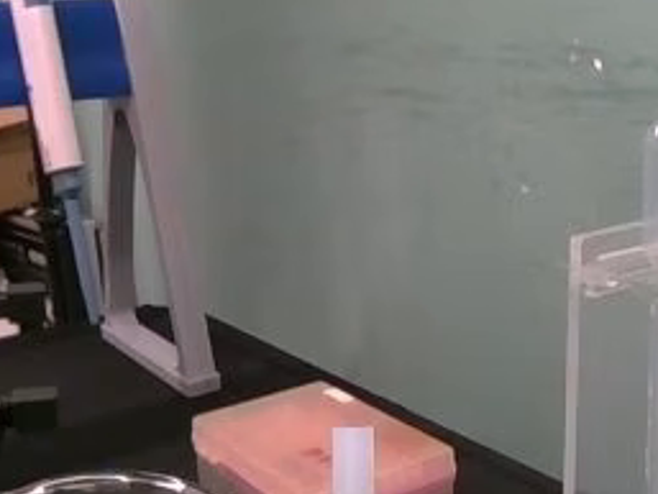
Tell me the distance from the camera to the point at (633, 410).
Answer:
30.8 cm
Which one is more in the foreground, the point at (262, 349) or the point at (423, 423)?
Answer:
the point at (423, 423)
What's the range from the camera to the point at (1, 267)?
Answer:
191.8 cm
how far the point at (423, 423) from the point at (1, 267)
Answer:
147.6 cm
Which is nearer to the camera, would you say: the point at (103, 19) or the point at (592, 159)?
Answer:
the point at (103, 19)
